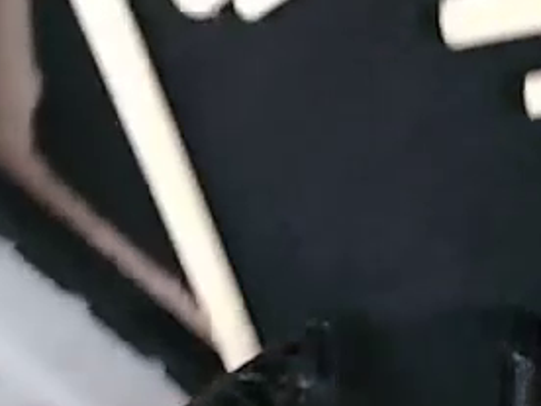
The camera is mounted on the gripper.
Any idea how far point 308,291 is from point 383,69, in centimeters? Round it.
4 centimeters
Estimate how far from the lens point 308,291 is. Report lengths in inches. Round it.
5 inches
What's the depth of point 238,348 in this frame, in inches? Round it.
5 inches
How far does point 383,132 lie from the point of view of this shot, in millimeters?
112 millimeters
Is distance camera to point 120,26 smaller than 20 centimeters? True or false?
true
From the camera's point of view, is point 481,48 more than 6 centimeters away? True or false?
true
